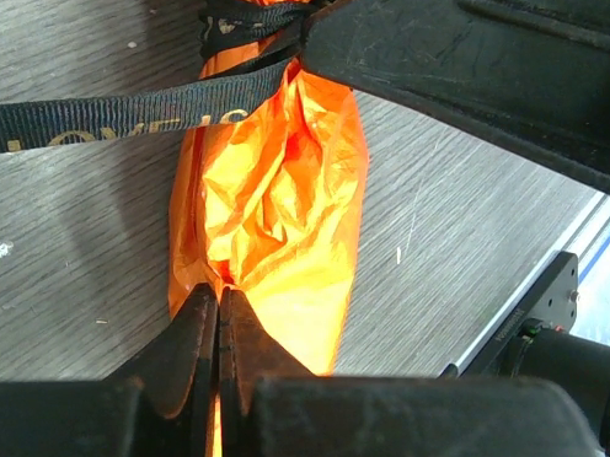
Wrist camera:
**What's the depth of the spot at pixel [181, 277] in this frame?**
14.7 cm

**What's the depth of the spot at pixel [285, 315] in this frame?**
14.2 cm

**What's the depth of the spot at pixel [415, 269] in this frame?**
27.8 cm

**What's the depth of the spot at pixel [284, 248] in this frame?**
13.7 cm

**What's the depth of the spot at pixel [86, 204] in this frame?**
14.0 cm

